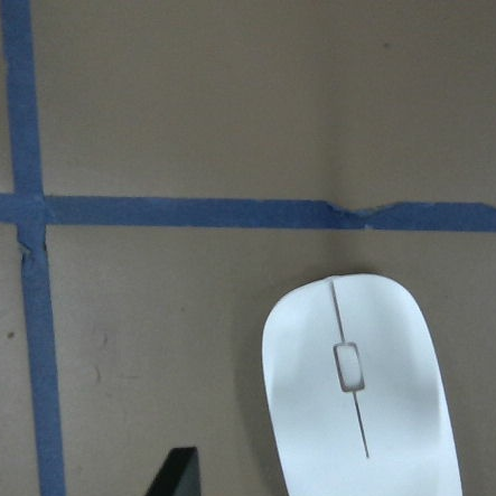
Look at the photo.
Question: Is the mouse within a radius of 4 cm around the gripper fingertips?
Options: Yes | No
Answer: Yes

